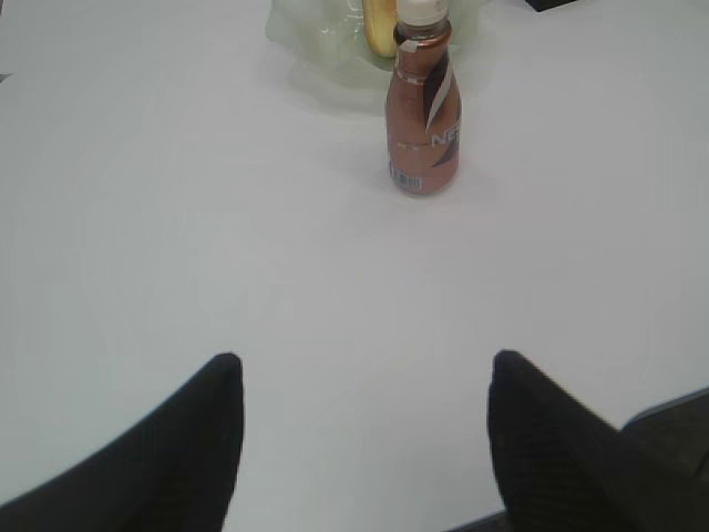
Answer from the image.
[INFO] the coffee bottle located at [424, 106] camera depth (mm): 391
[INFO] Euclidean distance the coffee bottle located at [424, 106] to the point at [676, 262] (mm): 218
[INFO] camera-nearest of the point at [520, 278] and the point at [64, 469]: point at [64, 469]
